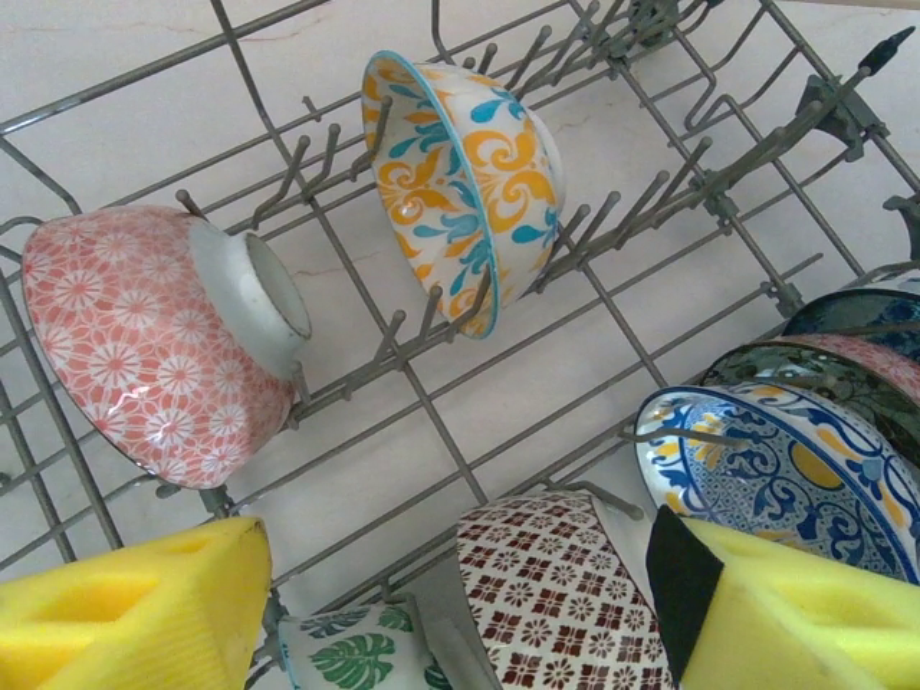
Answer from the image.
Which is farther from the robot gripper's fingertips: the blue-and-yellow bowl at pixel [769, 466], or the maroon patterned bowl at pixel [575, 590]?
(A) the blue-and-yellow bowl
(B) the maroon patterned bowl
(A)
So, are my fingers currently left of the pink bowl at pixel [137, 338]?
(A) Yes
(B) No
(B)
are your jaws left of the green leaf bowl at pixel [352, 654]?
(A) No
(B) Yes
(A)
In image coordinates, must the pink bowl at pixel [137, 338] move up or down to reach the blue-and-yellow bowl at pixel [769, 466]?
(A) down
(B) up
(A)
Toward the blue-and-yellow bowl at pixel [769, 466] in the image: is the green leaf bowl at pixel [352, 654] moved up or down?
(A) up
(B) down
(A)
